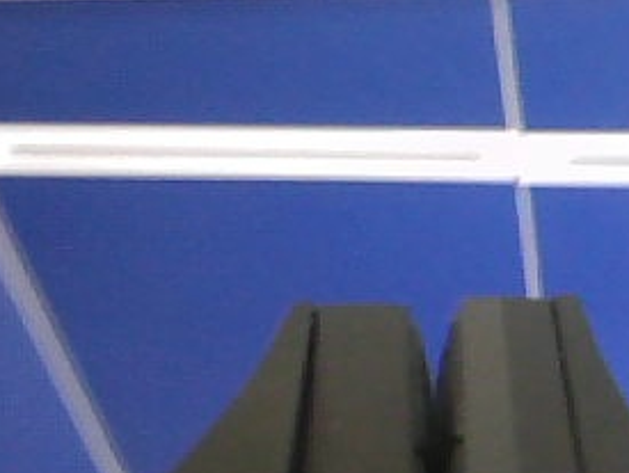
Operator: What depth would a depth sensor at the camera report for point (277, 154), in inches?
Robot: 28.7
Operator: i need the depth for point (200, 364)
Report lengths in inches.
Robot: 36.0
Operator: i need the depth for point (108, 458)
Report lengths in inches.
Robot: 40.9
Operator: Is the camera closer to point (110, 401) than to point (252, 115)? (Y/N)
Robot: N.
